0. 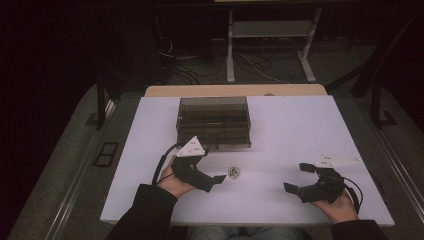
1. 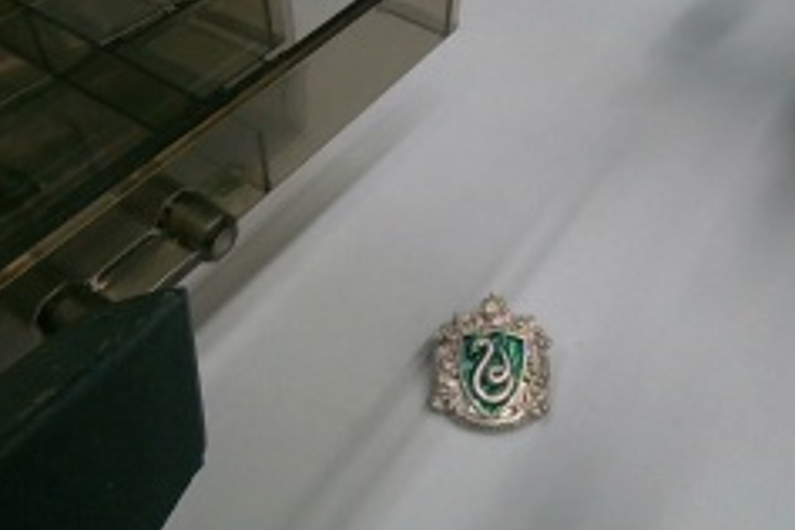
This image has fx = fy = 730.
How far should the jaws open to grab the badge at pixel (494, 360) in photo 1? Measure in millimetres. approximately 33 mm
